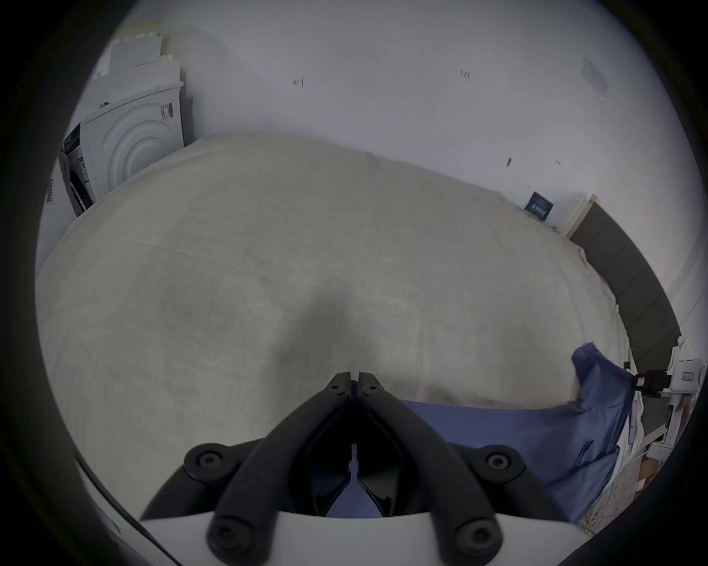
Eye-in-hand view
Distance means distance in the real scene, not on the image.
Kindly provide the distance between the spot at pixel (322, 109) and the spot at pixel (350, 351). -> 92.7 centimetres
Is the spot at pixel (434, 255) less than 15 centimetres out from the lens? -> no
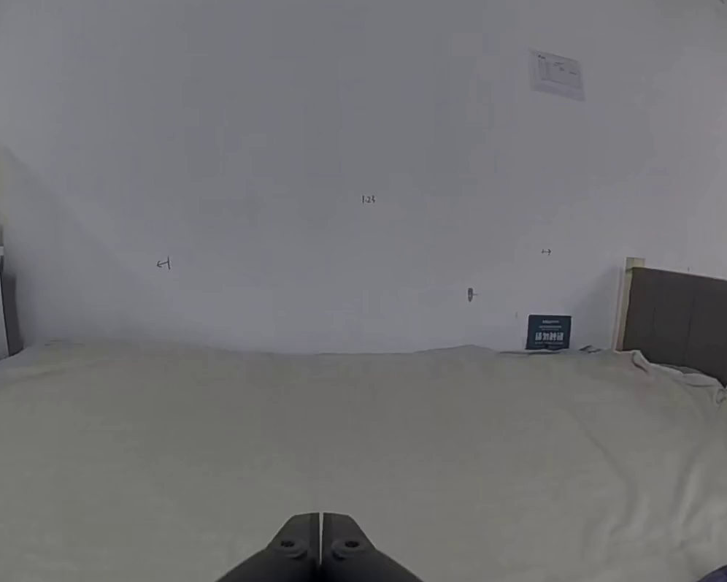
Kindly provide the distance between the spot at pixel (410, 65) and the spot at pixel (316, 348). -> 96.0 centimetres
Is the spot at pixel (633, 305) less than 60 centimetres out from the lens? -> no
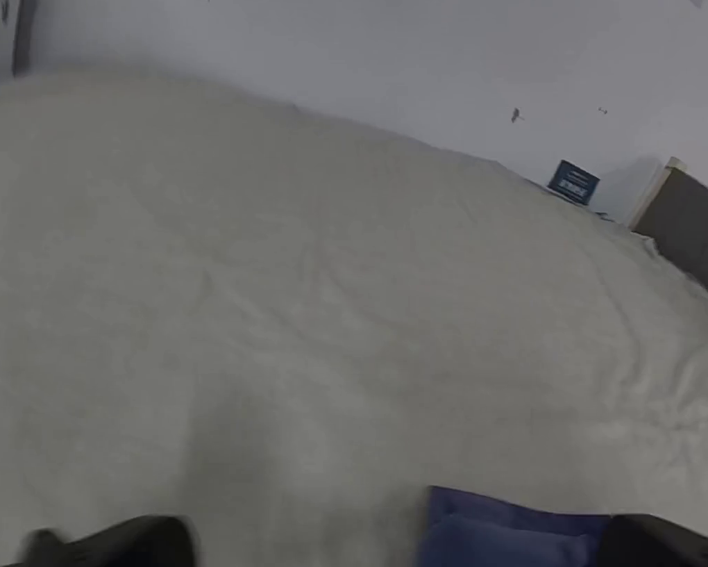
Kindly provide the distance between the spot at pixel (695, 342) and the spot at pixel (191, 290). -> 81.5 centimetres
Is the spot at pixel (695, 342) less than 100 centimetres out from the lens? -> yes
